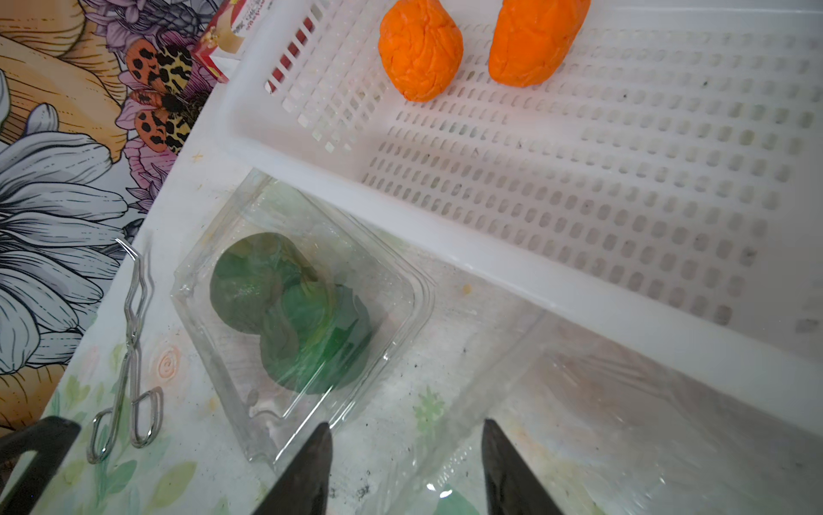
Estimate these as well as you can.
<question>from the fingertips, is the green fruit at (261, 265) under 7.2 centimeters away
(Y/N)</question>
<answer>N.</answer>
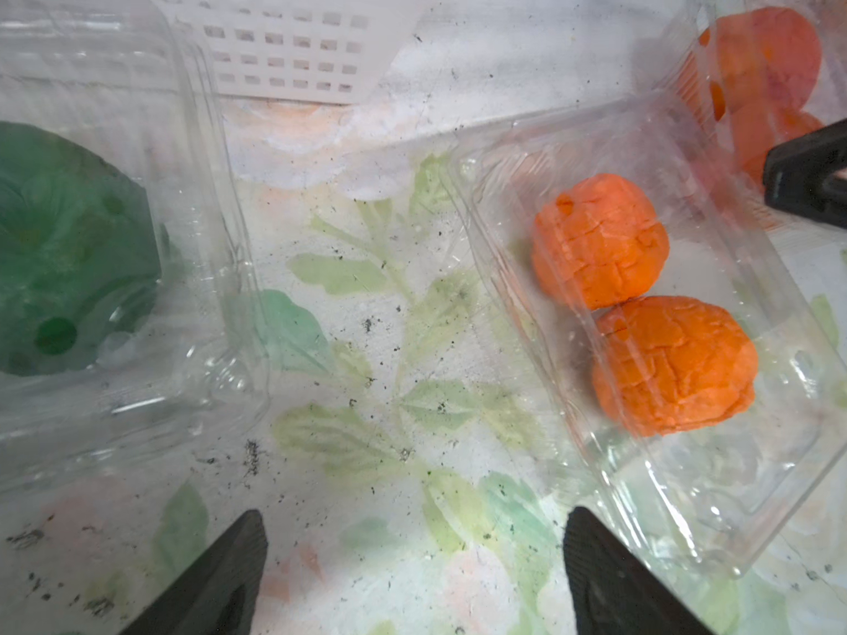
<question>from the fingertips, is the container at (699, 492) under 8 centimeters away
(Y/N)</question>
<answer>N.</answer>
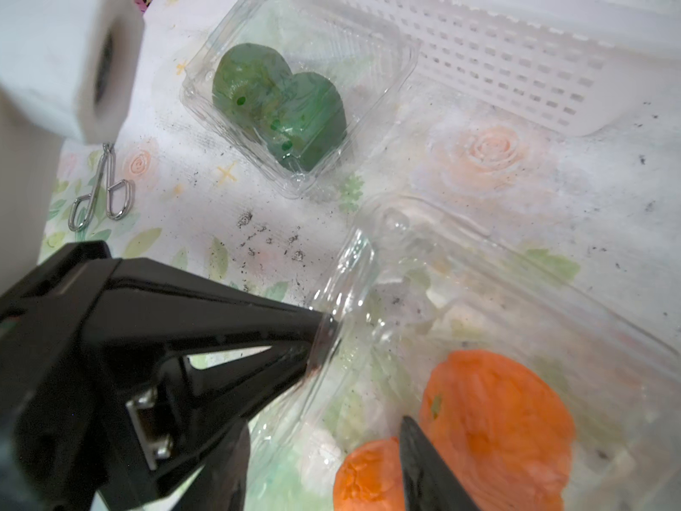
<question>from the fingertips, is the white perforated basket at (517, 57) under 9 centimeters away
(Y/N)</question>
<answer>N.</answer>
